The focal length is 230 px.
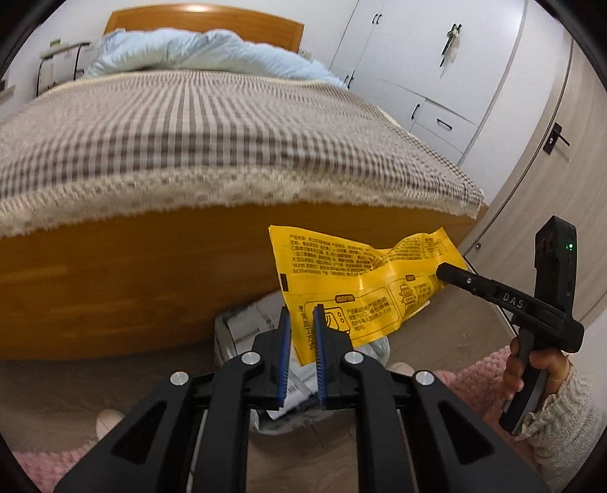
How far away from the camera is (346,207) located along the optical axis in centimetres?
28.6

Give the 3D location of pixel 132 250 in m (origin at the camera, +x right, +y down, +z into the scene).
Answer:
(-0.167, -0.006, 0.188)

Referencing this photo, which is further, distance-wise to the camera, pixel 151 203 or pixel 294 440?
pixel 294 440

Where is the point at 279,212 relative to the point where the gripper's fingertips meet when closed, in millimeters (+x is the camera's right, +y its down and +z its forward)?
(-23, -81, 113)

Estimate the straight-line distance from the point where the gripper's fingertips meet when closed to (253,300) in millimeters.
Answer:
255

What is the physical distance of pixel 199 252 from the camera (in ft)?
0.777

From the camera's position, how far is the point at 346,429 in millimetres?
425

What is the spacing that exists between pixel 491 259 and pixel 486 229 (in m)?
0.172

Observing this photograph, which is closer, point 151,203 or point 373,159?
point 151,203

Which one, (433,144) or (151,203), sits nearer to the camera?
(151,203)

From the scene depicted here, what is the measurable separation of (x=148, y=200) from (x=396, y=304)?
8.40 inches

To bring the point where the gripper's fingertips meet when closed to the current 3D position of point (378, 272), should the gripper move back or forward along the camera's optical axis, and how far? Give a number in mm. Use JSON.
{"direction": "forward", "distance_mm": 36}

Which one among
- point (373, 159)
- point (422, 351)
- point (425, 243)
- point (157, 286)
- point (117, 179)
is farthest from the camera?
point (422, 351)

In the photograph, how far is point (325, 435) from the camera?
0.406 meters

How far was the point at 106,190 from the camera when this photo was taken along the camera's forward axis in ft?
0.450

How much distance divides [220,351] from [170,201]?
0.826 feet

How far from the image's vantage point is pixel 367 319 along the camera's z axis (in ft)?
0.479

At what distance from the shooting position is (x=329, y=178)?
24.9 cm

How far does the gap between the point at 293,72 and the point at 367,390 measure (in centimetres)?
118.0

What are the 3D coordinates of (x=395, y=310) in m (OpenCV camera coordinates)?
(0.066, 0.038, 0.150)

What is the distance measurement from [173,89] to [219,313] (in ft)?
1.255

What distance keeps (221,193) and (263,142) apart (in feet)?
0.211

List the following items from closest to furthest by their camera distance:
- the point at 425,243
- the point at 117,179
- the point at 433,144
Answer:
the point at 117,179 → the point at 425,243 → the point at 433,144

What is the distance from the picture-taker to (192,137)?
0.170 m

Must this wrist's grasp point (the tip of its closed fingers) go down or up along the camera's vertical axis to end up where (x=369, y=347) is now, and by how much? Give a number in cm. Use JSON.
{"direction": "down", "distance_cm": 13.0}

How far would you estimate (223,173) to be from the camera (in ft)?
0.624

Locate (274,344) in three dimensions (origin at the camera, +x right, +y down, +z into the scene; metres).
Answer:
(-0.010, 0.034, 0.086)
